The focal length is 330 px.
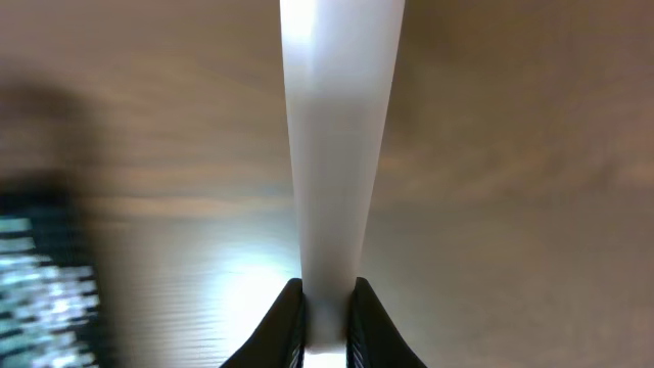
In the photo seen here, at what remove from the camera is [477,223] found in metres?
0.263

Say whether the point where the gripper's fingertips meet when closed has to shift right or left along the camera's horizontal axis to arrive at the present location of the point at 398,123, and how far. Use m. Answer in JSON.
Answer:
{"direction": "right", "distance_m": 0.057}

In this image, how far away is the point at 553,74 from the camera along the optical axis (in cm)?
24.7

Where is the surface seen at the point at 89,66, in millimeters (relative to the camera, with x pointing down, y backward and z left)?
(-92, -261, 187)

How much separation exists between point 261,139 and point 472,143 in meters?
0.165

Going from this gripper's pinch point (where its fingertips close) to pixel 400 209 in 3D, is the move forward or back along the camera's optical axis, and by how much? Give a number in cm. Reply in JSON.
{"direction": "forward", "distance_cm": 17.0}

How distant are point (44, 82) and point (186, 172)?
5.31 inches

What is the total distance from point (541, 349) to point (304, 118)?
1.026 ft

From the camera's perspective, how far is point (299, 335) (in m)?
0.083

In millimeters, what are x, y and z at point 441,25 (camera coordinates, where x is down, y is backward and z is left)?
(-118, -246, -88)

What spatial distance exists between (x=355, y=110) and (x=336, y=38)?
0.015m

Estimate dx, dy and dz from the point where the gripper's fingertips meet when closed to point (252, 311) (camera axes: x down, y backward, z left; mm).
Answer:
(75, -186, 60)

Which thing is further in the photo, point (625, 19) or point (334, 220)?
point (625, 19)

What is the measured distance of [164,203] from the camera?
0.273m

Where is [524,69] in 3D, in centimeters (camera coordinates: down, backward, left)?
(-8.5, -24.8, -15.1)

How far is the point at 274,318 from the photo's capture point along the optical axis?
0.237 feet

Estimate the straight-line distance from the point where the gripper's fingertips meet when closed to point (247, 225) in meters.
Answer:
0.188

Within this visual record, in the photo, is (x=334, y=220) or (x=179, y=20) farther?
(x=179, y=20)

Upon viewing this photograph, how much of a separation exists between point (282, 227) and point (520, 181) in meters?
0.192

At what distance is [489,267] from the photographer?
267mm

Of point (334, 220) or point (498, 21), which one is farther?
point (498, 21)

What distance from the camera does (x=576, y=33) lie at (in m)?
0.243

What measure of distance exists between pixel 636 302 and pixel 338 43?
342 mm

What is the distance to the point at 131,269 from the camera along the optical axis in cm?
28.1

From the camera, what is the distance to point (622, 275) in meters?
0.263
